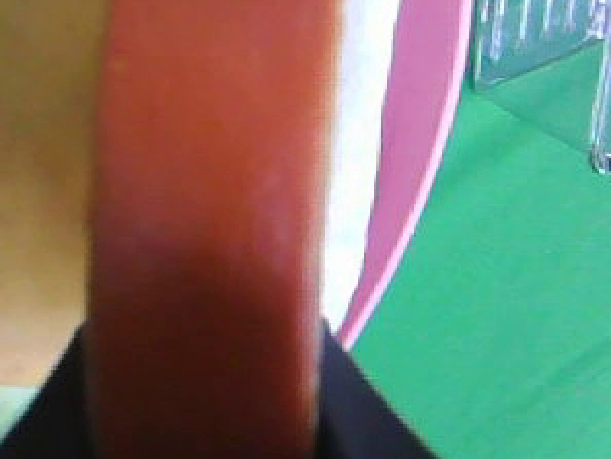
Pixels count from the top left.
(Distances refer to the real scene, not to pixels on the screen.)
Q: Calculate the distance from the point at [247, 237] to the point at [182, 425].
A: It's about 1.7 centimetres.
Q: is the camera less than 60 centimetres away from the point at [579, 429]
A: Yes
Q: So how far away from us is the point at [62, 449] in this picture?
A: 8.8 centimetres from the camera.
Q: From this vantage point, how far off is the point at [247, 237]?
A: The point at [247, 237] sits about 7.8 centimetres away.
